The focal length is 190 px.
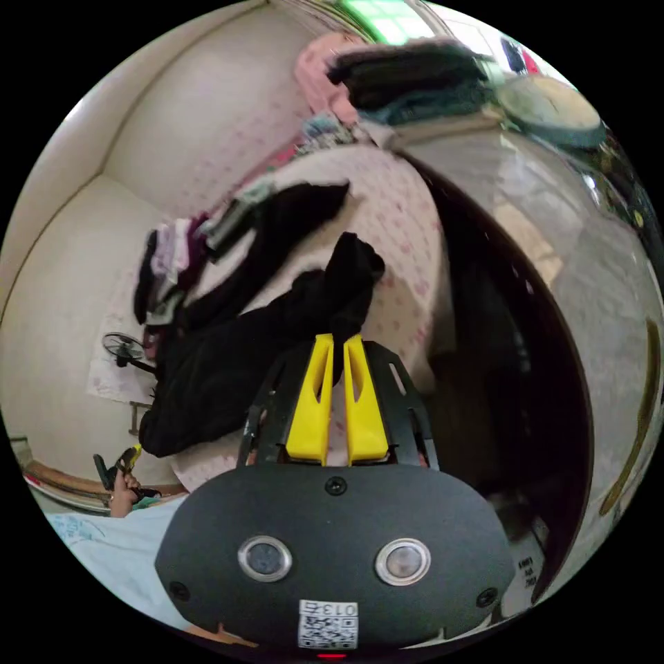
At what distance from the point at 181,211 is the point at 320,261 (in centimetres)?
310.4

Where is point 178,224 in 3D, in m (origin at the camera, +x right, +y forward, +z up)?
(-0.679, 0.596, 0.489)

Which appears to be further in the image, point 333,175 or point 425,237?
point 333,175

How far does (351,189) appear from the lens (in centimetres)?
34.0

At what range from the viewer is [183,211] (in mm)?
1882

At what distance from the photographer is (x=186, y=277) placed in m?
0.631

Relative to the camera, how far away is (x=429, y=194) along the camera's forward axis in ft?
0.778

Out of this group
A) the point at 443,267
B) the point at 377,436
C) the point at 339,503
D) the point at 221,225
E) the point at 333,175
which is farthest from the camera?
the point at 221,225

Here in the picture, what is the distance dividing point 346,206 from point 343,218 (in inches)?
1.53

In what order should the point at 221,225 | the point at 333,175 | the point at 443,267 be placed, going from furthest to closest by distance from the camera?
the point at 221,225
the point at 333,175
the point at 443,267

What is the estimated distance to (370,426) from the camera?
67 millimetres

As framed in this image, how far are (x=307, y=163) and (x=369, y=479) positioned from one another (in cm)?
87.0

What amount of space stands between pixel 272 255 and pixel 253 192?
0.403m

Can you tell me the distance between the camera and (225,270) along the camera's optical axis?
1.742ft

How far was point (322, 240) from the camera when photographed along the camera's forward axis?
0.323 m

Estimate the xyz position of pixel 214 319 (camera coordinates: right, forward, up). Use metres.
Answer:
(-0.280, 0.406, 0.041)

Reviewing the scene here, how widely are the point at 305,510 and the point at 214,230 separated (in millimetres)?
732

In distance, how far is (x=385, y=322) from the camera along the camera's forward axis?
0.701 ft

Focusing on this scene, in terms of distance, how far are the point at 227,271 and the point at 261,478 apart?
61.3 centimetres

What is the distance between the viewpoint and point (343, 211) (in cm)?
32.5

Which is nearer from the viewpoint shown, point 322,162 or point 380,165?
point 380,165

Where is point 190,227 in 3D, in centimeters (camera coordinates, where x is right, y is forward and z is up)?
(-61.5, 61.8, 46.9)
